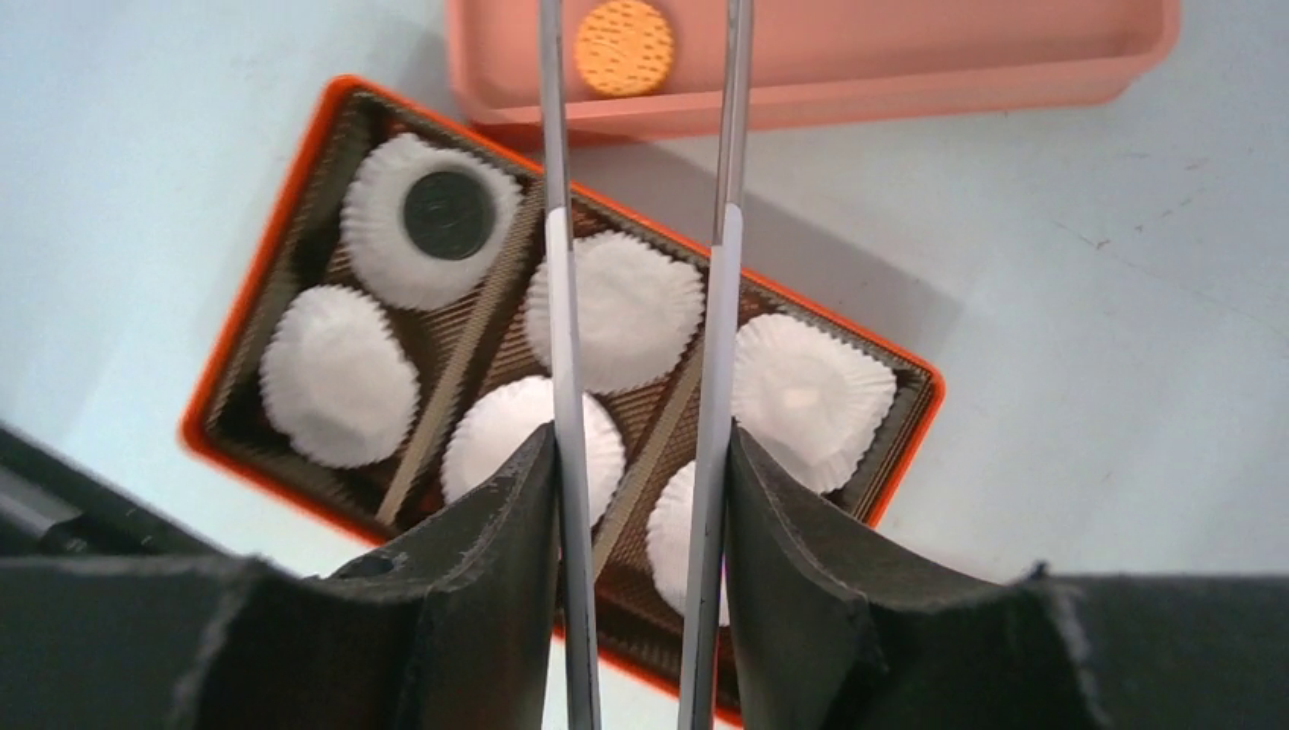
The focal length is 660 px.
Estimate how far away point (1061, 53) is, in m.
0.325
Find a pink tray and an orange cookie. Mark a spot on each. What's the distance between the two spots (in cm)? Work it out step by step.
Pink tray: pixel (856, 60), depth: about 33.2 cm
Orange cookie: pixel (623, 52), depth: about 31.8 cm
Difference in the image plane: about 11.8 cm
Depth difference = 33.2 - 31.8 = 1.4 cm
Distance = sqrt(difference in the image plane^2 + depth difference^2) = sqrt(11.8^2 + 1.4^2) = 11.9 cm
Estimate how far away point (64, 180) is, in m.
0.364
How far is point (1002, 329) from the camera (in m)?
0.349
